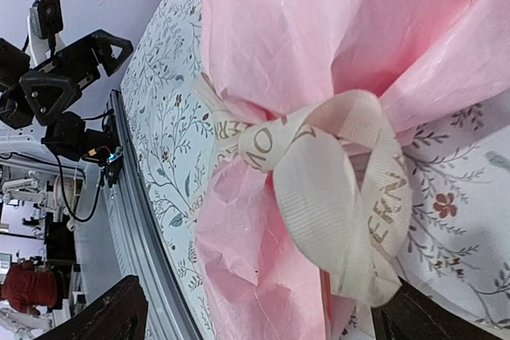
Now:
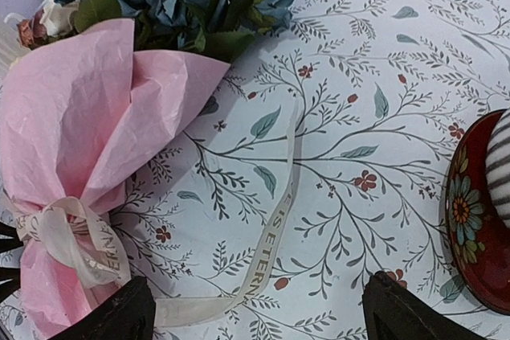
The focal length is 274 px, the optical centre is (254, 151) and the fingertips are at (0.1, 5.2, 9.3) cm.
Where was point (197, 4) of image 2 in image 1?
out of view
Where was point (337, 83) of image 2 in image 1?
out of view
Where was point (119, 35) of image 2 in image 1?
out of view
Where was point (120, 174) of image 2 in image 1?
[446, 104]
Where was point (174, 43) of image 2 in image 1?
out of view
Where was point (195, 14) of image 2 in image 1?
out of view
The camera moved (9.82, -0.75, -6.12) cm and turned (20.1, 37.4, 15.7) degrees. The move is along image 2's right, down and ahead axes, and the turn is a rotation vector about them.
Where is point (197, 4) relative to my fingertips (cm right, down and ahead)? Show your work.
In image 1: out of view, so can't triangulate
Depth by eye ≈ 18.6 cm
Right of the camera ≈ -4.4 cm
Down from the camera ≈ -11.3 cm
From the fingertips = (right, down, depth) − fingertips = (-4.4, -11.3, 18.6) − (0.1, 5.2, 9.3) = (-4.5, -16.5, 9.3) cm
Would closing now pinch that exact spot? no
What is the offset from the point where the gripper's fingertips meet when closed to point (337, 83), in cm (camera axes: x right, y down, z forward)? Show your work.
In image 1: out of view, so can't triangulate
Depth by eye ≈ 21.7 cm
Right of the camera ≈ 6.9 cm
Down from the camera ≈ -5.7 cm
From the fingertips = (right, down, depth) − fingertips = (6.9, -5.7, 21.7) − (0.1, 5.2, 9.3) = (6.8, -10.9, 12.4) cm
Would closing now pinch that exact spot? no
